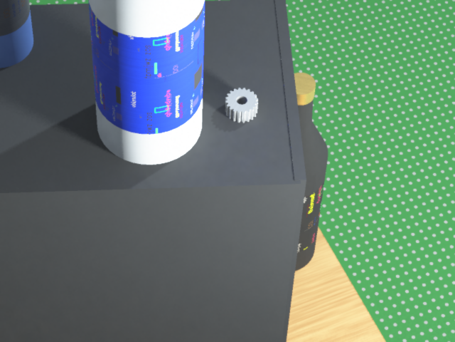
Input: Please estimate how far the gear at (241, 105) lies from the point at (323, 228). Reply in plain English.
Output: Roughly 1.68m.
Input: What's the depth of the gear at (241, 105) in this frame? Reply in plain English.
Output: Approximately 1.20m.
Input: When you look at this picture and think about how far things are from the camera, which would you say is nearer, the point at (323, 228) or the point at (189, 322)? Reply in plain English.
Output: I'd say the point at (189, 322).
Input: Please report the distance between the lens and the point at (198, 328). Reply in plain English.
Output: The depth is 1.34m.
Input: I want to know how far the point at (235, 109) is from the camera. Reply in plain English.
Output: About 1.19m from the camera.
